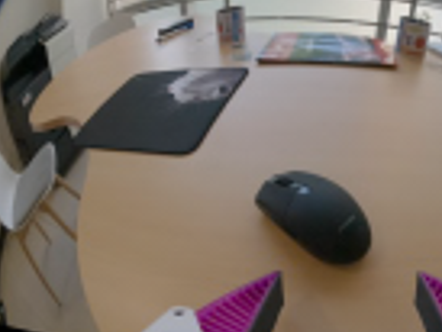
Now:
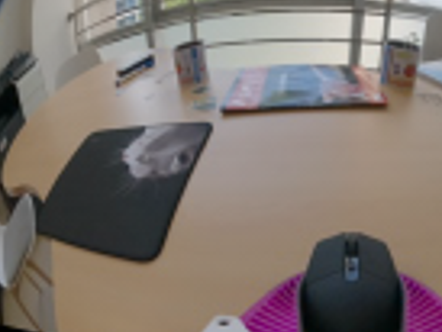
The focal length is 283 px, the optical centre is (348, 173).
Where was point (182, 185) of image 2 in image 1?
[220, 106]
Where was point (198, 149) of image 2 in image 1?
[235, 85]
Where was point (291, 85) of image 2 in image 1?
[318, 47]
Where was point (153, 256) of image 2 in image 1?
[190, 150]
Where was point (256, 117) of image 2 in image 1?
[286, 67]
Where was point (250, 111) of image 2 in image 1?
[281, 62]
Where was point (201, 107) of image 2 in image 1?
[238, 58]
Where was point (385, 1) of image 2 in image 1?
out of view
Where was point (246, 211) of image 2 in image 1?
[272, 124]
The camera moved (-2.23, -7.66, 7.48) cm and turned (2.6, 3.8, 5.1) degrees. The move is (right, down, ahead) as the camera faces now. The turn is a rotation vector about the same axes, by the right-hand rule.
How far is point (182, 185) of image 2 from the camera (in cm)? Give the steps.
In image 1: (220, 106)
Lens distortion: too large to triangulate
Estimated depth ≈ 29.2 cm
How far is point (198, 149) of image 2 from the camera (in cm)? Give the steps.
In image 1: (235, 85)
Lens distortion: too large to triangulate
Estimated depth ≈ 34.4 cm
